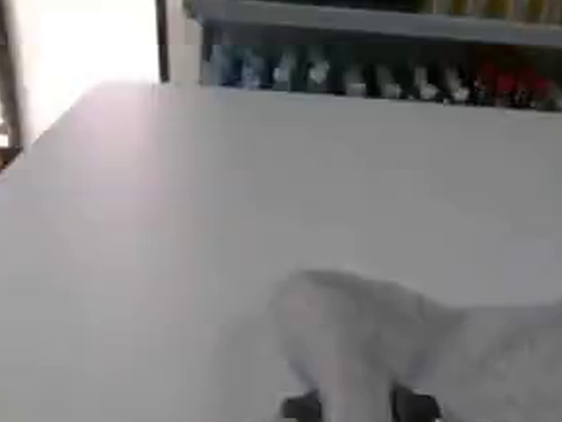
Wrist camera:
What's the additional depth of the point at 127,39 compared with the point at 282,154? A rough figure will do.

Around 60 inches.

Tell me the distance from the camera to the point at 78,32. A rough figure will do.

Around 77 inches.

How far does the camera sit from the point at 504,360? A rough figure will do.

Around 9 inches.

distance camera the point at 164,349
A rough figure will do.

Around 10 inches.

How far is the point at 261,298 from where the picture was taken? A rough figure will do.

Around 11 inches.

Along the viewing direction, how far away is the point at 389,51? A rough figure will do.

Around 59 inches.

